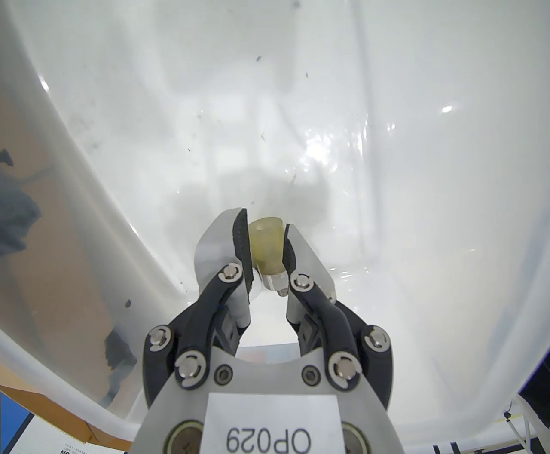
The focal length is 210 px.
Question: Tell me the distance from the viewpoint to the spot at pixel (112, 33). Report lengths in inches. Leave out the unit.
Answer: 3.8

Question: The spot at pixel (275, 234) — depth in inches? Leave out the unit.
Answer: 4.8

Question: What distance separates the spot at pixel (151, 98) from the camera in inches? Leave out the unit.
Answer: 4.3

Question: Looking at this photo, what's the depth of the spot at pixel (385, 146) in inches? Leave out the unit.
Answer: 4.5

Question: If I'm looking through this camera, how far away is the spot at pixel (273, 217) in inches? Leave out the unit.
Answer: 5.5

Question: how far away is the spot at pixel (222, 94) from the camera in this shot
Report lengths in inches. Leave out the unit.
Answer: 4.2

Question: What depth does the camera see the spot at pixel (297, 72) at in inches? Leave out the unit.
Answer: 4.0

